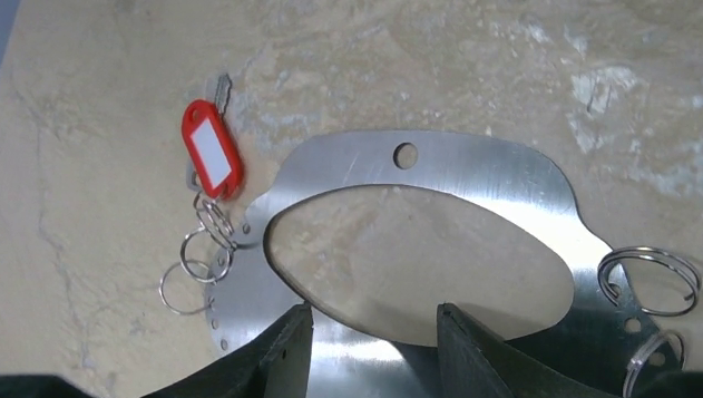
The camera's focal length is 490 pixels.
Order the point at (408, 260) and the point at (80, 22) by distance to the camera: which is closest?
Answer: the point at (408, 260)
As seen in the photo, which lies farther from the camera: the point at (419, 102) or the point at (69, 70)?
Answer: the point at (69, 70)
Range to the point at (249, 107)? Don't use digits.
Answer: twenty-one centimetres
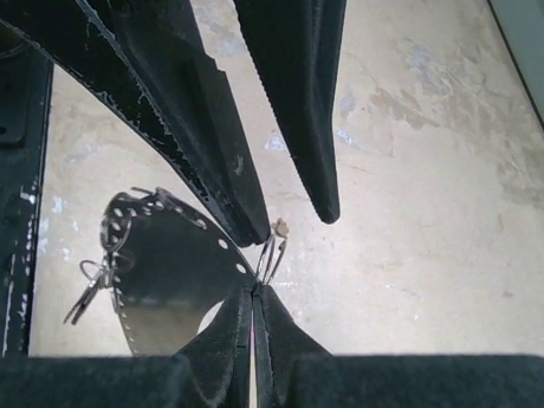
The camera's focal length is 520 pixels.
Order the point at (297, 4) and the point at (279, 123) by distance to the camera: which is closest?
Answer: the point at (297, 4)
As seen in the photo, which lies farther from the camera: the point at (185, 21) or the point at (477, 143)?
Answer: the point at (477, 143)
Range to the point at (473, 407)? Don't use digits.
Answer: three centimetres
